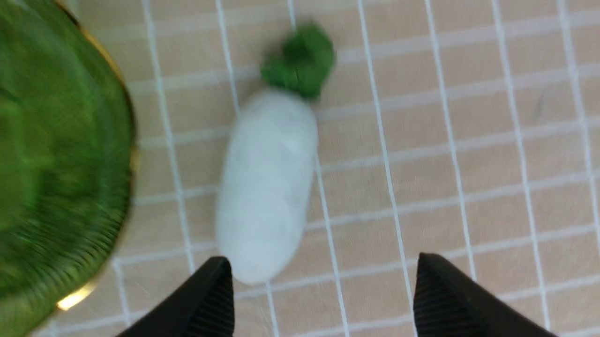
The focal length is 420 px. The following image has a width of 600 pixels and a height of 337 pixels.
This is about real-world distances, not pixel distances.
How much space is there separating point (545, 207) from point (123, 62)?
285 mm

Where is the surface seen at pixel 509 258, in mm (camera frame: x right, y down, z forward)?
(135, 55, 286)

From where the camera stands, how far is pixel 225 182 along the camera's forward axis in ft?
0.751

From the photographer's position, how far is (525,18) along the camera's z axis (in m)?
0.277

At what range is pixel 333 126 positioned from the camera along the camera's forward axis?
10.68 inches

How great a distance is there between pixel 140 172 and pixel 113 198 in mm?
22

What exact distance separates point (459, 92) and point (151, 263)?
223 mm

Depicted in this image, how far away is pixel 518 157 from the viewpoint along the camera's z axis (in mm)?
282

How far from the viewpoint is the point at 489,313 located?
82 millimetres

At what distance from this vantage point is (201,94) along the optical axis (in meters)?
0.261

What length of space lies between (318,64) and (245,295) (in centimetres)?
15.0

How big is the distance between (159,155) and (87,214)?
5.3 cm

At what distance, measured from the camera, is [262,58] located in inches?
10.40

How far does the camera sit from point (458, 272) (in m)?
0.101

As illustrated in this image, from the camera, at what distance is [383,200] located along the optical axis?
0.907 feet

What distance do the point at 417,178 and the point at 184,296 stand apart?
0.693ft

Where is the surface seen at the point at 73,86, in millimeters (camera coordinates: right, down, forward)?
(-133, -51, 241)

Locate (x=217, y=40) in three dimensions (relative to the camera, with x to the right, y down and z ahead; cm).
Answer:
(-5.6, -8.3, 26.1)
